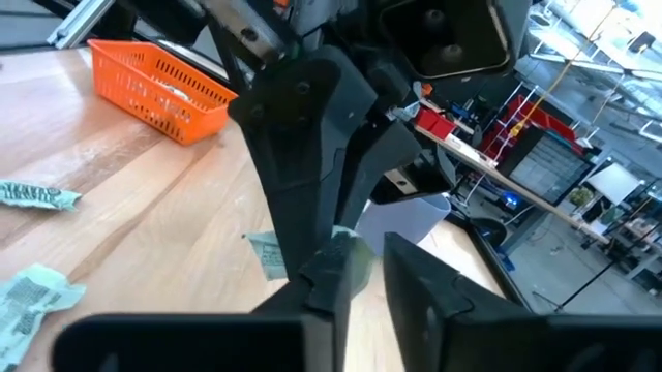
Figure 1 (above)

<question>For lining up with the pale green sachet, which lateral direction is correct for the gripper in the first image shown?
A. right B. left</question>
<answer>B</answer>
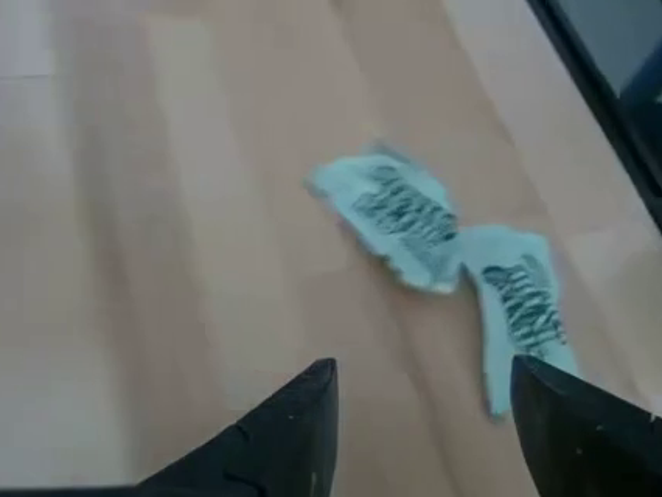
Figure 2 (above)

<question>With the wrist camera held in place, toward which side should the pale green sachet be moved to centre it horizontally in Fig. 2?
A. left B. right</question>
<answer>A</answer>
